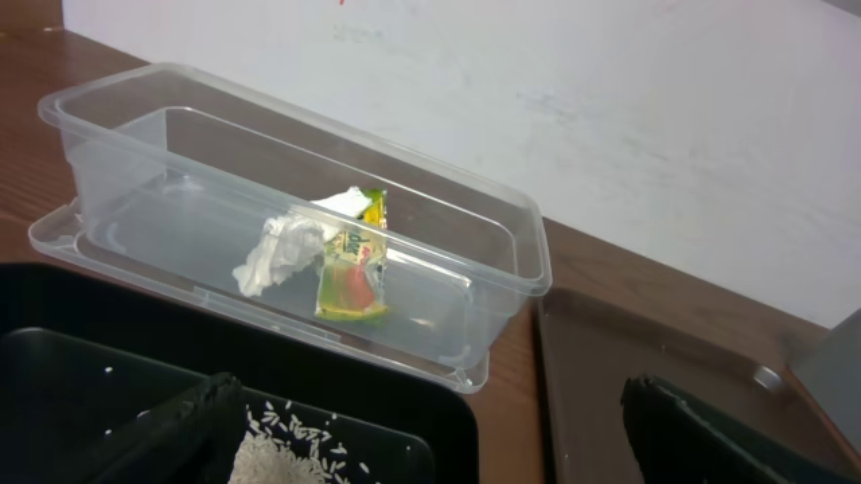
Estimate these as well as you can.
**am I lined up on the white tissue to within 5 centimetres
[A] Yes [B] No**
B

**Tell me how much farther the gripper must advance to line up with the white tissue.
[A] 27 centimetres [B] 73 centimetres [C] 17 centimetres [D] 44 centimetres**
C

